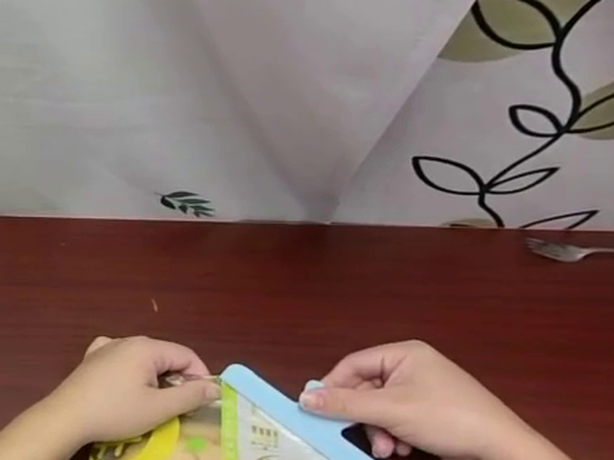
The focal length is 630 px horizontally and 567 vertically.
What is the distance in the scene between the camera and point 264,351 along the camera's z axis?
1.820ft

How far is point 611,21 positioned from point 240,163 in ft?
0.918

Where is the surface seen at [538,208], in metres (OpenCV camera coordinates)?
(0.203, -0.021, 0.691)

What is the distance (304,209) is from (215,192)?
0.309ft

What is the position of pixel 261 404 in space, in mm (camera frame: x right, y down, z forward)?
(-34, 148, 497)

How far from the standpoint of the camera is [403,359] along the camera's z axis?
1.645 ft

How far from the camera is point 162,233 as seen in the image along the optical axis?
2.123 ft

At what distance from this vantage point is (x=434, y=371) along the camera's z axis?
1.612ft

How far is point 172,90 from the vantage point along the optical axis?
20.16 inches

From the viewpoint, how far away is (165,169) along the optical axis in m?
0.586

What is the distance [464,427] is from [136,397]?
0.216m

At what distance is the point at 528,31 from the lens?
516mm

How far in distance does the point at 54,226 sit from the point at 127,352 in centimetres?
24.0

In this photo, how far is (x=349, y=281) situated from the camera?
631 millimetres

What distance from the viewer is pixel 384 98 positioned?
0.392 metres

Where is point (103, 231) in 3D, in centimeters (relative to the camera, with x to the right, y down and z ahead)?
(-20.7, 0.1, 63.7)

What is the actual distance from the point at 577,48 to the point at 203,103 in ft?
0.865
